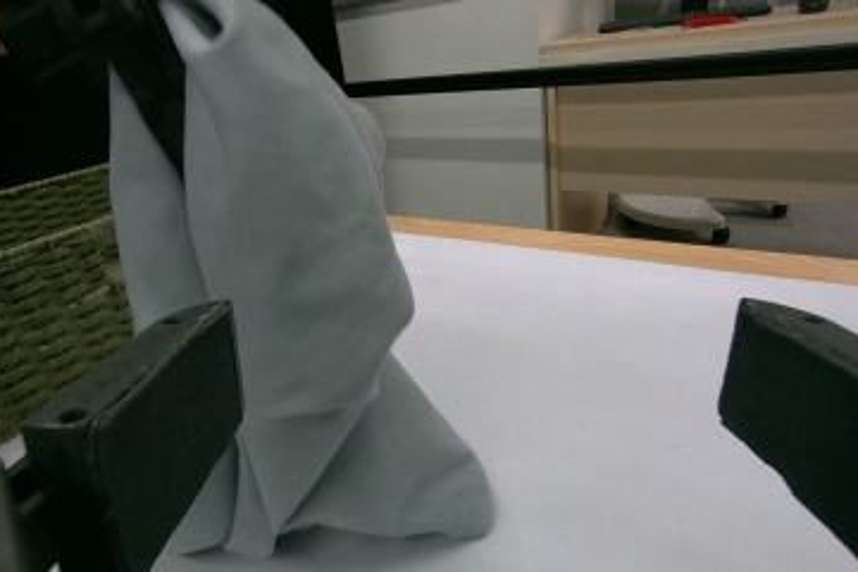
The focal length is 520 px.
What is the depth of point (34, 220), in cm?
55.6
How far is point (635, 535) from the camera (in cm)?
23.0
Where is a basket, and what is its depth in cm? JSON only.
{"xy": [27, 303], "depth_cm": 35.2}
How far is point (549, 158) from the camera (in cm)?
156.9
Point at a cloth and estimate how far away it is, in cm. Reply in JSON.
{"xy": [260, 232], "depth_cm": 16.3}
